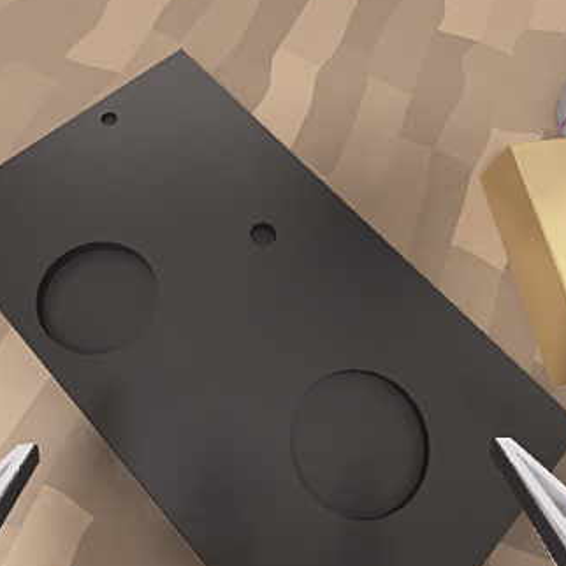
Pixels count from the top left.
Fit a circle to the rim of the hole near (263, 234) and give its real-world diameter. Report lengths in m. 0.010
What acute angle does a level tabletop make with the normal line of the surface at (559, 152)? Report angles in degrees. 90
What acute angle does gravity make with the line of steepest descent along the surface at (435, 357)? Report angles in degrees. 90
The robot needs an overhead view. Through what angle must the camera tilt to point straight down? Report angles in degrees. 20
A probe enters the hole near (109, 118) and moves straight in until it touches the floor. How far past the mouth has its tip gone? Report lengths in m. 0.003
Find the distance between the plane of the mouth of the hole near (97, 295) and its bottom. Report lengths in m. 0.008
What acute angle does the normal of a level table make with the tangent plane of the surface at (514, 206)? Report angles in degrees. 0
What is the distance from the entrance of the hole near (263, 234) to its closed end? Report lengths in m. 0.006
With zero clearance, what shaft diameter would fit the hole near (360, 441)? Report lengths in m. 0.047
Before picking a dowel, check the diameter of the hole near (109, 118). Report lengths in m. 0.006
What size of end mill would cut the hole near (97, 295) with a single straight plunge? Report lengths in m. 0.042
